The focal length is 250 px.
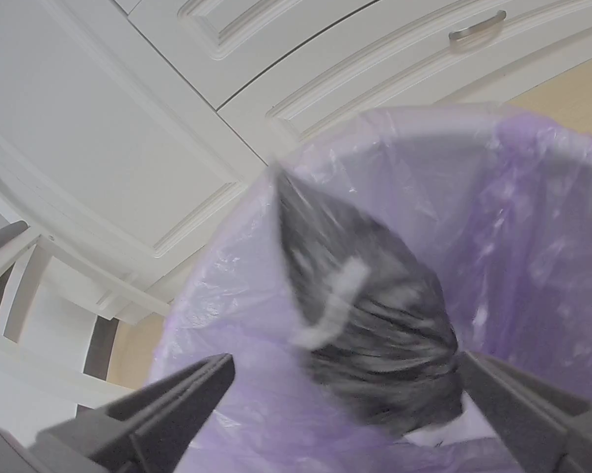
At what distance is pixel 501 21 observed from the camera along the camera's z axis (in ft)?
0.752

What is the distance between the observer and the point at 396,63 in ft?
0.985

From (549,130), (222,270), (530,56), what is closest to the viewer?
(549,130)

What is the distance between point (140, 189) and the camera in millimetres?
431

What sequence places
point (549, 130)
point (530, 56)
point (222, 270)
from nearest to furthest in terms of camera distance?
point (549, 130)
point (222, 270)
point (530, 56)

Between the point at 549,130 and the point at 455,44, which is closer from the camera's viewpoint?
the point at 549,130

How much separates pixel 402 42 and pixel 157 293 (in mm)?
790

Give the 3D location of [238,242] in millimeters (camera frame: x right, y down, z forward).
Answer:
(-32, 3, 142)

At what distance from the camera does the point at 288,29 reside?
0.884 feet

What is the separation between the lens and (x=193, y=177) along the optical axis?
426mm

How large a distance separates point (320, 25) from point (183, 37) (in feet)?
0.579

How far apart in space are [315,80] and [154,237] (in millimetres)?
443

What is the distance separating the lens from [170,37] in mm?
264

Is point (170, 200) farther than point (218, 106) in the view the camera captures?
Yes

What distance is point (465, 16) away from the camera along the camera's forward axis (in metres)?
0.237

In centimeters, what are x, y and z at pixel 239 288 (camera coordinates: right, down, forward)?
(-3.1, 2.8, 14.0)

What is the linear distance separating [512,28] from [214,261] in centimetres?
51.5

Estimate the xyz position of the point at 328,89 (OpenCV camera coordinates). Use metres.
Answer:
(0.041, -0.211, 0.332)

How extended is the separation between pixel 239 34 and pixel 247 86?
70 mm

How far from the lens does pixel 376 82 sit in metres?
0.323

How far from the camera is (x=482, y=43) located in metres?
0.261

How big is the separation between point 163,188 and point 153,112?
139 millimetres

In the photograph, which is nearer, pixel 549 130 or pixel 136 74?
pixel 549 130
